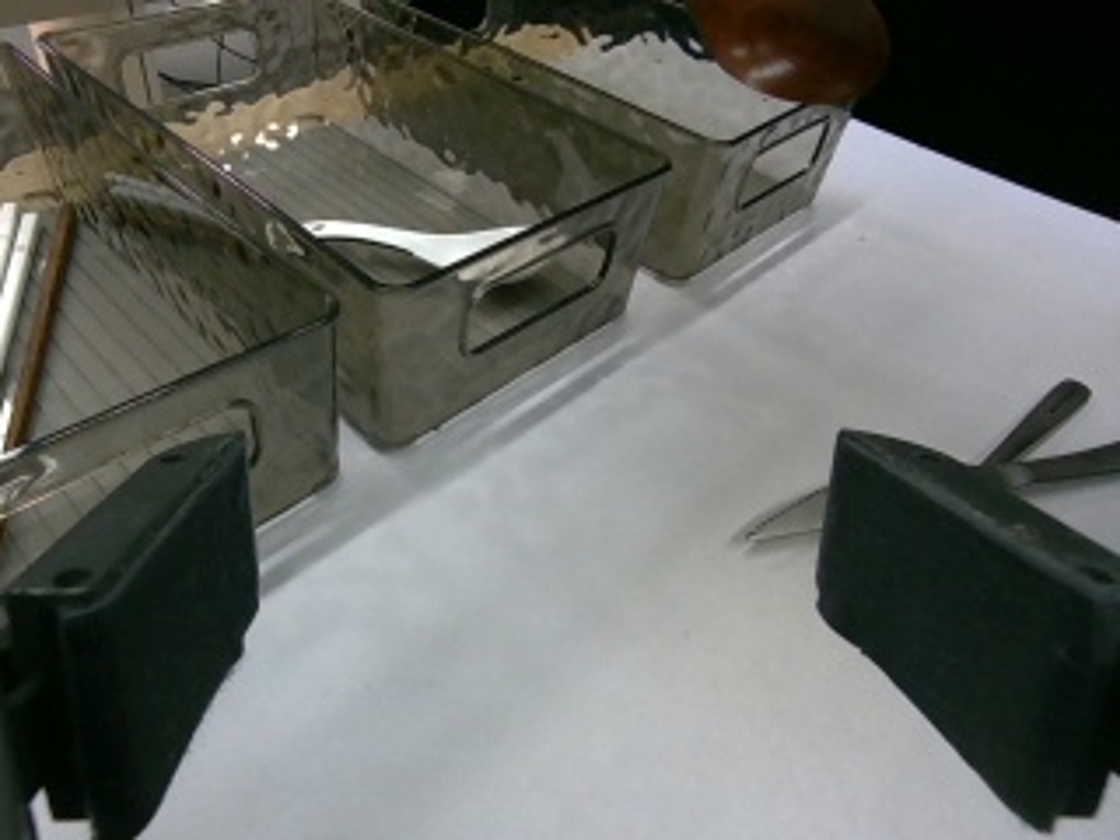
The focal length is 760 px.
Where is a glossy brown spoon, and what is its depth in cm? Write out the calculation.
Location: (803, 47)
Edges: (712, 52), (887, 52)
Size in pixels = 887 - 712 = 175 px
Physical size ≈ 5.9 cm
Depth = focal length × physical size / size in pixels = 760 × 5.9 / 175 = 25.6 cm
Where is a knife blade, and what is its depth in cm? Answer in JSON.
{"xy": [796, 516], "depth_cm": 28.1}
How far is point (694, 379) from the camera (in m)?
0.336
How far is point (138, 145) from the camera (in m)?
0.301
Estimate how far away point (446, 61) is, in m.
0.386
